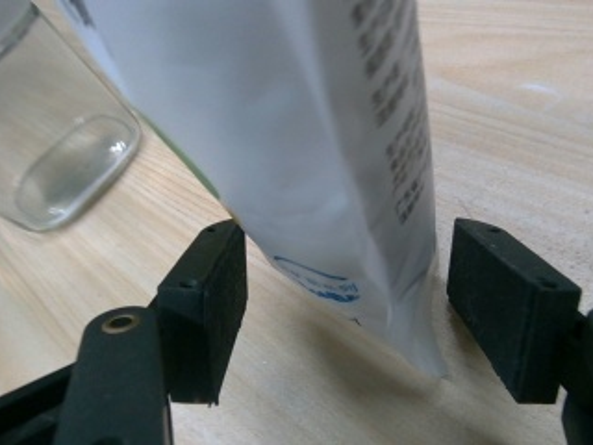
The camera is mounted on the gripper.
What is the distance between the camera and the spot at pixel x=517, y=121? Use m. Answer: It's about 0.133 m away.
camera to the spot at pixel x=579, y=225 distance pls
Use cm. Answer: The camera is 10.8 cm from the spot at pixel x=579, y=225.
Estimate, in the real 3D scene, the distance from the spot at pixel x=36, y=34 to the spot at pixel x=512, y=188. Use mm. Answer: ~174 mm
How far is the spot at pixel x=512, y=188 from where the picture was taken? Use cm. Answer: It's roughly 12.1 cm from the lens.
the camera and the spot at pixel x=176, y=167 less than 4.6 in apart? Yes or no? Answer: no
